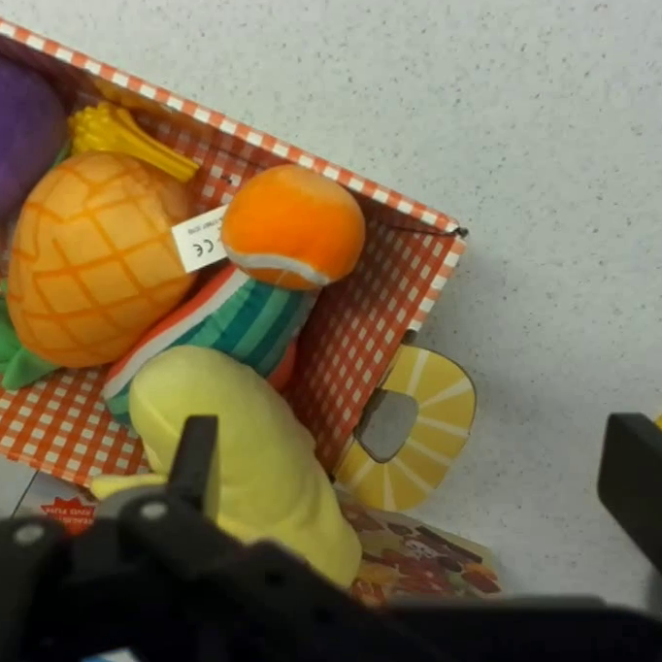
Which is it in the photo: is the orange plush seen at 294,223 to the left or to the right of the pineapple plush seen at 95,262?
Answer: Right.
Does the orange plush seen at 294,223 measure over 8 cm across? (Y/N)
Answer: N.
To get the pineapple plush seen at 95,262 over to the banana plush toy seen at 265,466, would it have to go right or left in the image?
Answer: Right.
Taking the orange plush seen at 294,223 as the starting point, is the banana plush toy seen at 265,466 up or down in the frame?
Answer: Down.
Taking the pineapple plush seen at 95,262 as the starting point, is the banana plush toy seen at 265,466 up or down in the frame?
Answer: Down.
